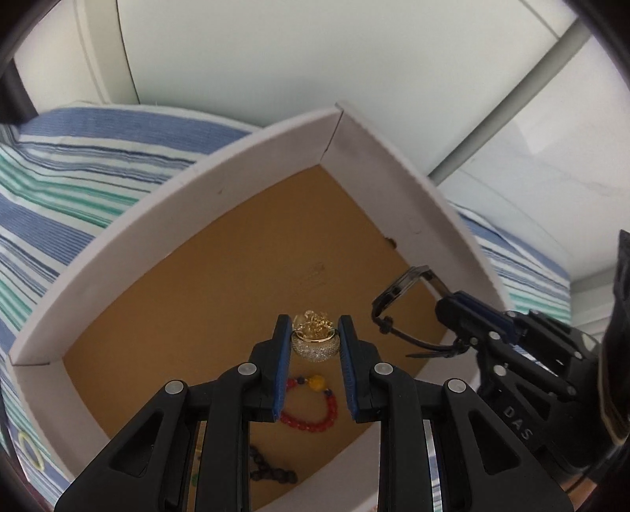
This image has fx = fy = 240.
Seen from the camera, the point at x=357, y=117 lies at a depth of 0.222 m.
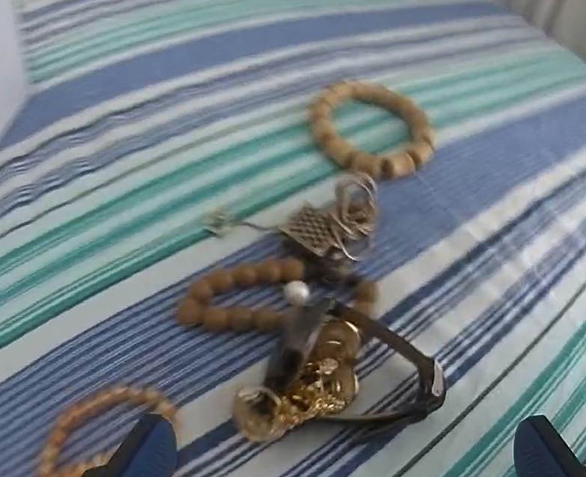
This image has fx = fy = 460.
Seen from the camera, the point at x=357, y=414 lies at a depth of 0.169 m.
